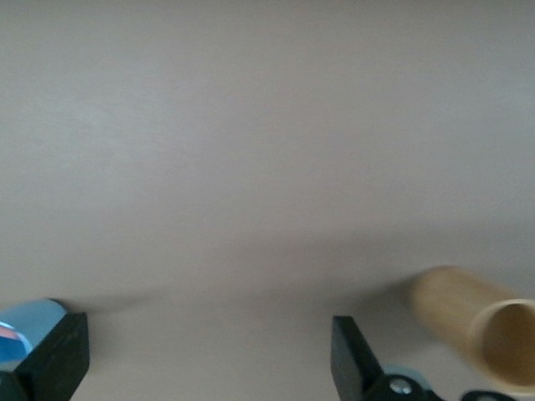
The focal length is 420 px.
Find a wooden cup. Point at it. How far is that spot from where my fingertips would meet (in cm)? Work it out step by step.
Where the fingertips would meet: pixel (214, 325), depth ≈ 16.4 cm
Wooden cup: pixel (516, 339), depth ≈ 39.6 cm
Forward = object depth − fingertip depth = 39.6 − 16.4 = 23.2 cm
Right of the fingertips ≈ 27.6 cm
Down from the fingertips ≈ 10.0 cm
Straight-line distance = √(forward² + right² + down²) = √(23.2² + 27.6² + 10.0²) = 37.4 cm
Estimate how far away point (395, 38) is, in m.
0.467
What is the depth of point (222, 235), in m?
0.472
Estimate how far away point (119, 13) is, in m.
0.472
